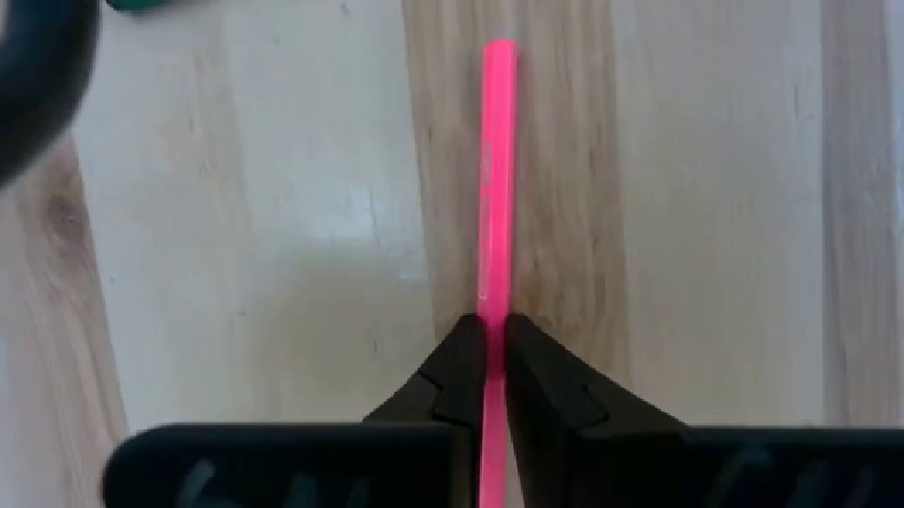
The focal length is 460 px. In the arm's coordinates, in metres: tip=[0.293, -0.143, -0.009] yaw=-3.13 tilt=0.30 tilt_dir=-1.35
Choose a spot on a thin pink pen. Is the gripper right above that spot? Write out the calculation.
Thin pink pen: at (493, 184)
Going straight down, the gripper lands at: (497, 337)
Gap right in the image: about -0.001 m
Gap up in the image: about 0.036 m
Image right, in the arm's axes = (cos(yaw), sin(yaw)) = (cos(-3.13), sin(-3.13)) = (-1.000, -0.012)
Image up, in the arm's axes = (-sin(yaw), cos(yaw)) = (0.012, -1.000)
Move = gap right * image right + gap up * image up = -0.001 * (-1.000, -0.012) + 0.036 * (0.012, -1.000) = (0.001, -0.036) m
Target = tip + move = (0.293, -0.143) + (0.001, -0.036) = (0.294, -0.179) m
Length of the move = sqrt(0.001^2 + (-0.036)^2) = 0.036 m
Lined up (within 0.02 m)? 0.036 >= 0.02, so no
